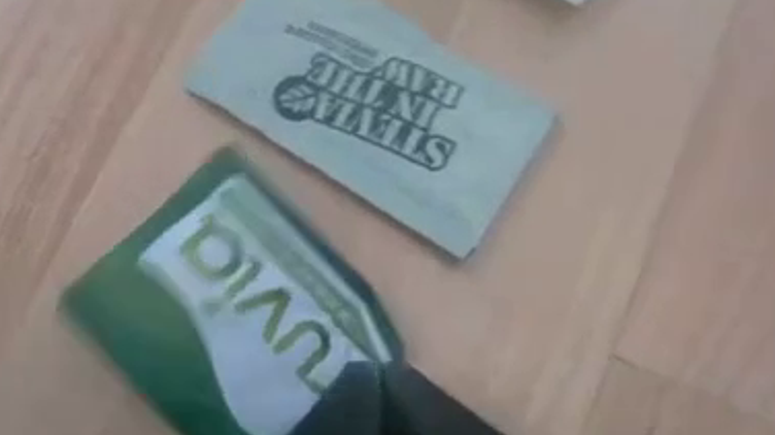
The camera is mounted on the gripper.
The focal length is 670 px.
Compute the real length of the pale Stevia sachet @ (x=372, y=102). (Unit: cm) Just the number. 5.9
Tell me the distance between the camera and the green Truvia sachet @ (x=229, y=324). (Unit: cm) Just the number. 10.2
